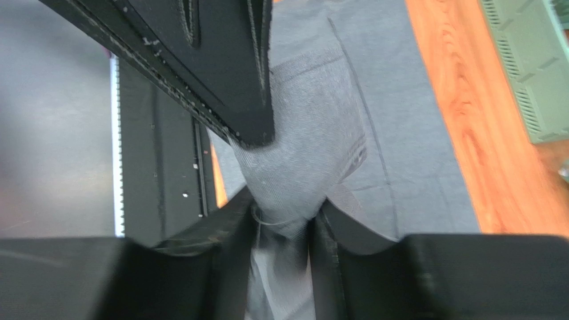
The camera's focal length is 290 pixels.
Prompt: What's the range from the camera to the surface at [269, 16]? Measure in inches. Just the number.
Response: 3.4

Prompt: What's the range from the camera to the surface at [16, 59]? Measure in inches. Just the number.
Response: 19.6

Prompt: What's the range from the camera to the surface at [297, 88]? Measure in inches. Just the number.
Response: 3.9

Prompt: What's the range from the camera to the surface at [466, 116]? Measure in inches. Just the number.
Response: 15.6

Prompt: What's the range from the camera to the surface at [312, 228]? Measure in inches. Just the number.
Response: 4.9

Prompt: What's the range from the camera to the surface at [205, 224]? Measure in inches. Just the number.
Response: 3.7

